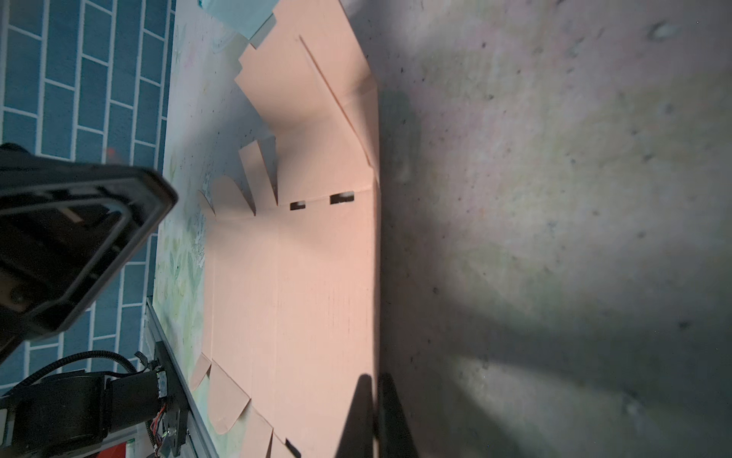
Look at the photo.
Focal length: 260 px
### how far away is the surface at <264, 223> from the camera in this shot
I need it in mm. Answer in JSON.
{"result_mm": 182}

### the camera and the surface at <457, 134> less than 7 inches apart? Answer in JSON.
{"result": true}

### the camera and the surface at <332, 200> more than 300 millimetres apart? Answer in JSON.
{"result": false}

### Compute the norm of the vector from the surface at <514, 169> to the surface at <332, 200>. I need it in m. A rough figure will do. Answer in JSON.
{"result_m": 0.08}

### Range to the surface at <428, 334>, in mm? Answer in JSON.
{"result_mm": 106}

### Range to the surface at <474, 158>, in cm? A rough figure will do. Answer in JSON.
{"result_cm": 10}

